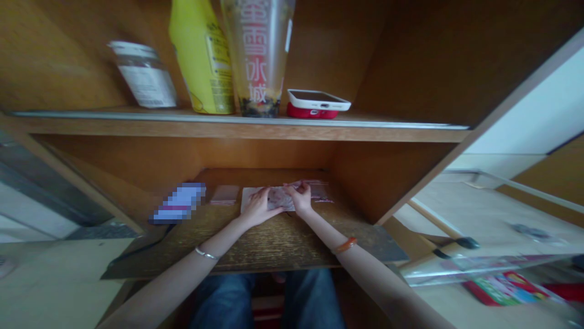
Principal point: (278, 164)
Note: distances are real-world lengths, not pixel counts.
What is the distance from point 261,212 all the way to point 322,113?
320 millimetres

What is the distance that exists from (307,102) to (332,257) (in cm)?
39.3

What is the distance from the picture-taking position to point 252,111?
205mm

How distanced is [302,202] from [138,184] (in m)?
0.381

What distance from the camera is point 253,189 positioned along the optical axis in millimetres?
510

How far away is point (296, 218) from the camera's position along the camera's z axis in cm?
39.7

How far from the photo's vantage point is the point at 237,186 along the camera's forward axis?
1.705 feet

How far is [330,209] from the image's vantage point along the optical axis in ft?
1.459

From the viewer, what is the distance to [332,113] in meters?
0.243

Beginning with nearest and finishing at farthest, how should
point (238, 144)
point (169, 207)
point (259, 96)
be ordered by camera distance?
point (259, 96)
point (169, 207)
point (238, 144)

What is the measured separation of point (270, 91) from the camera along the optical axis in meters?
0.189

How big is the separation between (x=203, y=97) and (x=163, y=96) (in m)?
0.087

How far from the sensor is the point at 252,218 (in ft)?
1.163

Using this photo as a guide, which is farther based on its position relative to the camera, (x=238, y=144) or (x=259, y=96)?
(x=238, y=144)

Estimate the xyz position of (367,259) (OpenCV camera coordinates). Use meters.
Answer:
(0.166, 0.235, 0.272)

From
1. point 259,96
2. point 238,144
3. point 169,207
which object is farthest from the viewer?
point 238,144

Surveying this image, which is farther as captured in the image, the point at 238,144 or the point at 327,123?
the point at 238,144

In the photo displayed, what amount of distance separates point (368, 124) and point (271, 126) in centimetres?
12.8

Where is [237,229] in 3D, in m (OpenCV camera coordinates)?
(-0.095, 0.192, 0.331)

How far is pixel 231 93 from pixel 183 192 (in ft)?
1.204

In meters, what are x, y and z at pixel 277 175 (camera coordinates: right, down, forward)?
(-0.006, 0.054, 0.593)

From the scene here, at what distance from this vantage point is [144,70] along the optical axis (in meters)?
0.213
